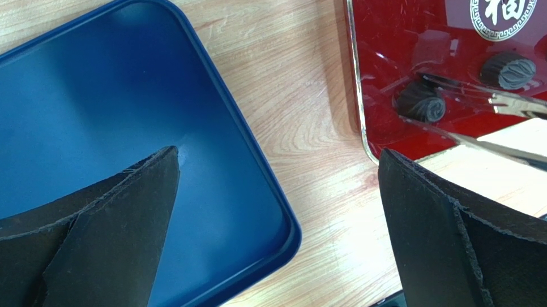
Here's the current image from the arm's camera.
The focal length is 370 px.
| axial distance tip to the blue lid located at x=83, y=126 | 3.2 cm. |
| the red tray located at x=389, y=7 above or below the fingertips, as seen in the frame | Above. |
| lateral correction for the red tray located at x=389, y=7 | Right. |
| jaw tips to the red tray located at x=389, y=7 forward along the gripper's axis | 10.4 cm. |
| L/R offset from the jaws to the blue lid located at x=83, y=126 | Left: 10.0 cm. |
